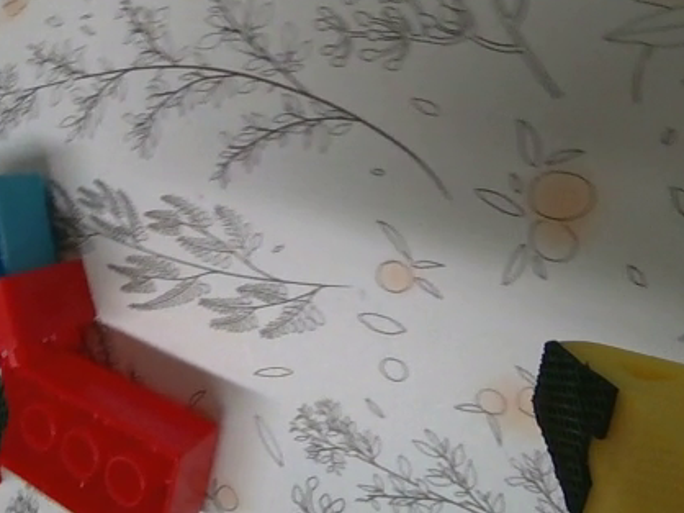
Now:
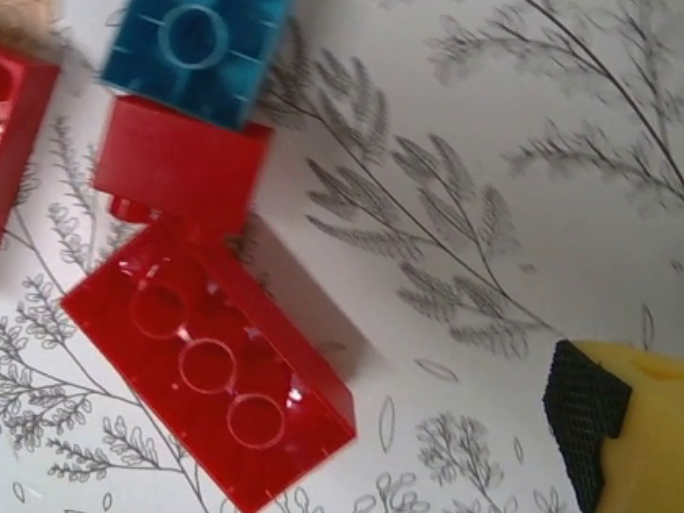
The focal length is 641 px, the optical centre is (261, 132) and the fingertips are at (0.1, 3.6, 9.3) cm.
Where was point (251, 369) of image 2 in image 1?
[104, 442]
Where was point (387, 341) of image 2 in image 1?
[228, 369]
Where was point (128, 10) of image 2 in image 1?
out of view
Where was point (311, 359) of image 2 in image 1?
[160, 413]
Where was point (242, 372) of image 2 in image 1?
[101, 449]
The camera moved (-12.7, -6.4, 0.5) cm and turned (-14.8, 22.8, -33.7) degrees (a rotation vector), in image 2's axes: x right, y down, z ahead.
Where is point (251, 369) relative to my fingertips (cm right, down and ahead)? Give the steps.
Match in image 1: (104, 442)
Lens distortion: small
With the camera's turn undone = (104, 442) rotated by (14.8, -22.8, 33.7) degrees = (-312, 74)
Parallax in x = -312 - 251 = -563 px
Pixels from centre = -312 - 261 = -573 px
Depth = (focal length * move right - pixels from centre * move ahead) / parallax = (641 * (-12.7) - (-573) * 0.5) / (-563) = (-8140.7 - (-286.5)) / (-563) = -7854.2 / (-563) = 14.0 cm
Right of the camera = (x - centre x) * depth / focal length = (251 - 261) * 14.0 / 641 = -0.2 cm
Down from the camera = (y - centre y) * depth / focal length = (369 - 132) * 14.0 / 641 = 5.2 cm
Offset = (right, down, depth) - fingertips = (-0.2, 5.2, 14.0) - (0.1, 3.6, 9.3) = (-0.3, 1.6, 4.7) cm
Is that point where the fingertips would close? no
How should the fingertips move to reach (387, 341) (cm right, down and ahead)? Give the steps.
Match in image 1: (228, 369)
Lens distortion: small
With the camera's turn undone = (228, 369) rotated by (14.8, -22.8, 33.7) degrees = (-119, 80)
Parallax in x = -119 - 387 = -506 px
Pixels from centre = -119 - 261 = -380 px
Depth = (focal length * move right - pixels from centre * move ahead) / parallax = (641 * (-12.7) - (-380) * 0.5) / (-506) = (-8140.7 - (-190)) / (-506) = -7950.7 / (-506) = 15.7 cm
Right of the camera = (x - centre x) * depth / focal length = (387 - 261) * 15.7 / 641 = 3.1 cm
Down from the camera = (y - centre y) * depth / focal length = (341 - 132) * 15.7 / 641 = 5.1 cm
Offset = (right, down, depth) - fingertips = (3.1, 5.1, 15.7) - (0.1, 3.6, 9.3) = (3.0, 1.5, 6.4) cm
Is that point where the fingertips would close? no
